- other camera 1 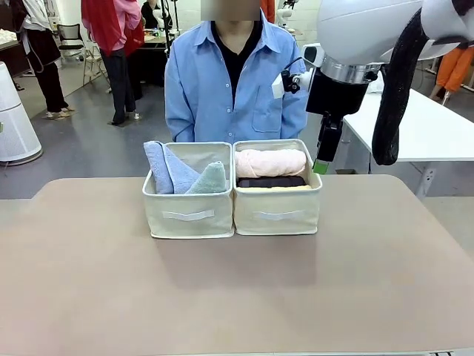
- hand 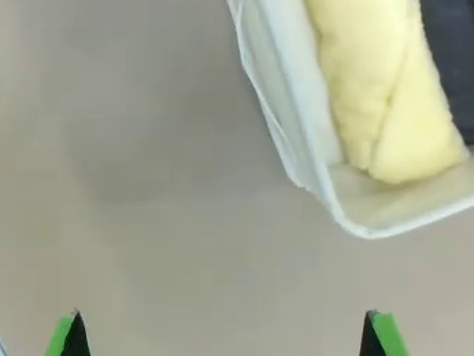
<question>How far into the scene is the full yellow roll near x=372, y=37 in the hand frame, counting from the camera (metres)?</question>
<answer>0.310 m</answer>
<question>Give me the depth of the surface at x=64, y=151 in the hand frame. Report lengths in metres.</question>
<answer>0.386 m</answer>
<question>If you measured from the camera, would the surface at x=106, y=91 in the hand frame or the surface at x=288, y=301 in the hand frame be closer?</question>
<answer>The surface at x=106, y=91 in the hand frame</answer>
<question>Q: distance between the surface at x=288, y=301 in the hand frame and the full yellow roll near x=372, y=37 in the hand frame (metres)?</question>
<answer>0.243 m</answer>
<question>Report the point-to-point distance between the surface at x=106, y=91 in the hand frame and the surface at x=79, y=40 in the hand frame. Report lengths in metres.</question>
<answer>0.046 m</answer>
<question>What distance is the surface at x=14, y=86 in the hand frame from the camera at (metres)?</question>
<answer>0.369 m</answer>
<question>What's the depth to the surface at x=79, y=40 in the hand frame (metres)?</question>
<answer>0.366 m</answer>
